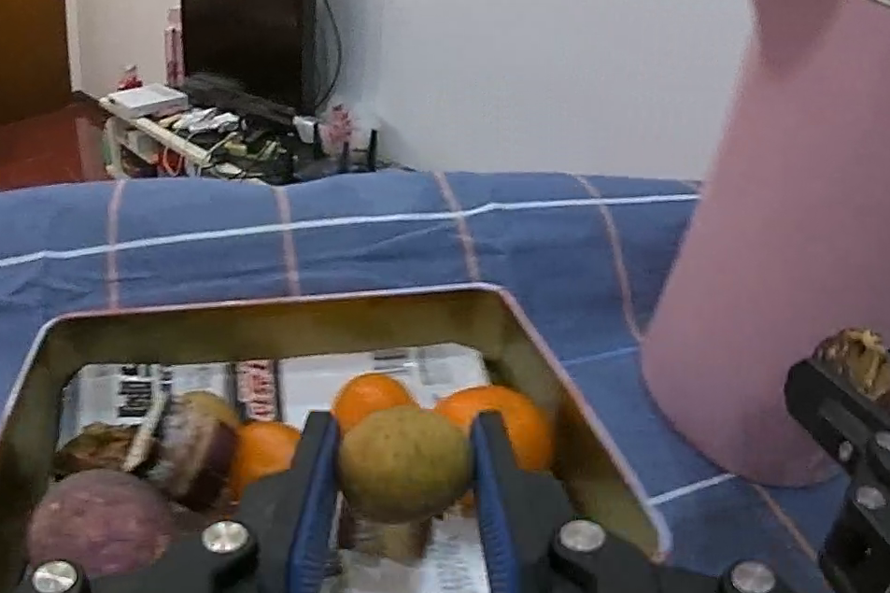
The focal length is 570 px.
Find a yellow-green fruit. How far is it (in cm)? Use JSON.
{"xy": [406, 462], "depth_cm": 10.0}
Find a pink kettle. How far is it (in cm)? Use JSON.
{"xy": [863, 150], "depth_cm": 14.1}
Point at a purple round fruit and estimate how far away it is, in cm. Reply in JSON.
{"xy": [105, 521], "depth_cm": 12.9}
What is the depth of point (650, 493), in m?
0.21
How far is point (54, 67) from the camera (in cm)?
344.7
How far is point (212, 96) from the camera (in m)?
1.76
